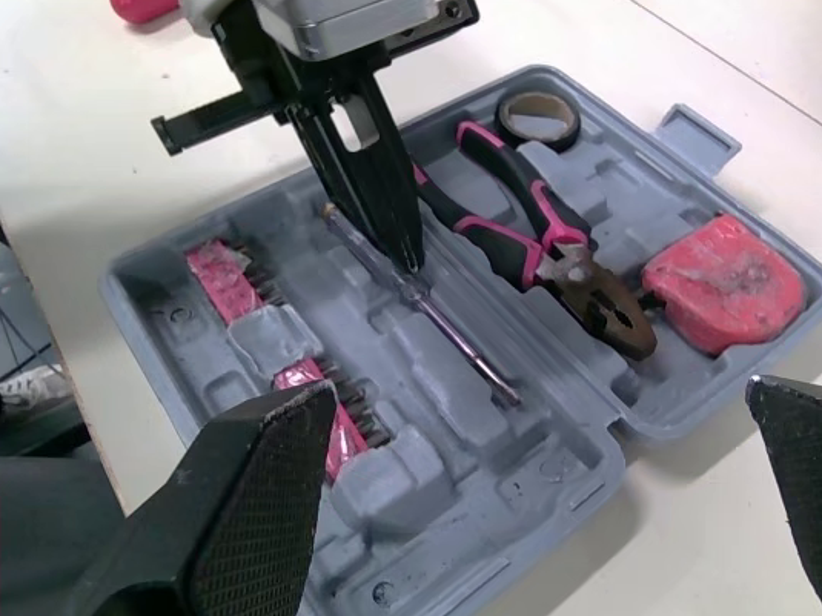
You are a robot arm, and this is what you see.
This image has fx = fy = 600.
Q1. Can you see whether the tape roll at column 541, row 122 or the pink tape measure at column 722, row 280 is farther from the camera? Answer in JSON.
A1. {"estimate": "tape roll"}

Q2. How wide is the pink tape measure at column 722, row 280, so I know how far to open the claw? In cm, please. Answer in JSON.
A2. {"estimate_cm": 5.7}

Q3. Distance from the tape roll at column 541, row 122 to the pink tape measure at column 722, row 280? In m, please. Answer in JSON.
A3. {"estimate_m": 0.134}

